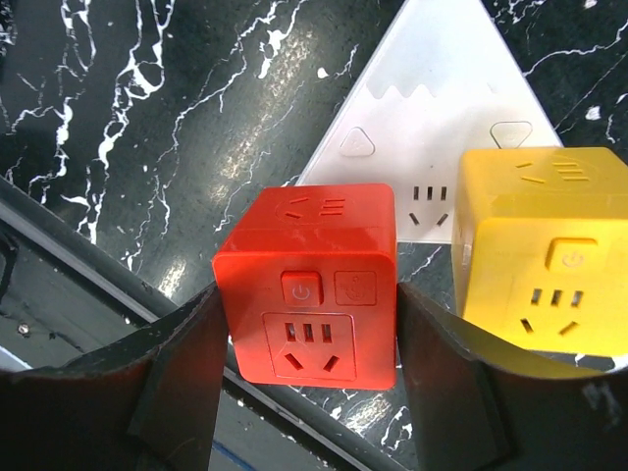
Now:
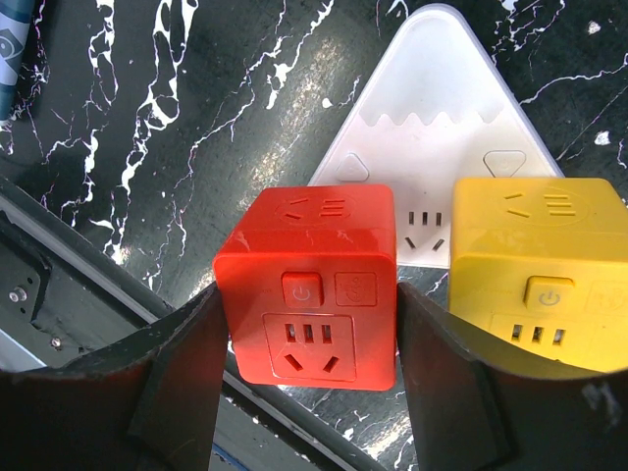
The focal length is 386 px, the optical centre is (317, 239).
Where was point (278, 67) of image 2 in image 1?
[272, 33]
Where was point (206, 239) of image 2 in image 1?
[191, 216]
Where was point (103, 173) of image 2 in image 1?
[78, 145]
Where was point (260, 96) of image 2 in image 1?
[252, 64]
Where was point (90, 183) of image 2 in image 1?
[63, 157]
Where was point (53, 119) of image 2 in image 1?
[20, 85]
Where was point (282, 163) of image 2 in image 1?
[273, 135]
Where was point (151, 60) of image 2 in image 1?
[133, 22]
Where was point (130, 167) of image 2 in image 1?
[108, 139]
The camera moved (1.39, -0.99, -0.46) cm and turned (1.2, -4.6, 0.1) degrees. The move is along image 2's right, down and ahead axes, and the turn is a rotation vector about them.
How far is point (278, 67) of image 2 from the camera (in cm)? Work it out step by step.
Match in image 1: (272, 33)
Lens distortion: small
Corrected for the turn = (272, 33) rotated by (-1.2, 4.6, -0.1) degrees = (303, 45)
Parallax in x = 303 − 278 = 25 px
Pixels from centre = 303 − 317 = -14 px
Depth = (focal length × move right − pixels from centre × move ahead) / parallax = (386 × 1.39 − (-14) × (-0.46)) / 25 = (536.54 − 6.44) / 25 = 530.1 / 25 = 21.2 cm
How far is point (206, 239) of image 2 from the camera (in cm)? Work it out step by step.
Match in image 1: (191, 216)
Lens distortion: small
Corrected for the turn = (191, 216) rotated by (-1.2, 4.6, -0.1) degrees = (225, 225)
Parallax in x = 225 − 206 = 19 px
Pixels from centre = 225 − 317 = -92 px
Depth = (focal length × move right − pixels from centre × move ahead) / parallax = (386 × 1.39 − (-92) × (-0.46)) / 19 = (536.54 − 42.32) / 19 = 494.22 / 19 = 26.0 cm
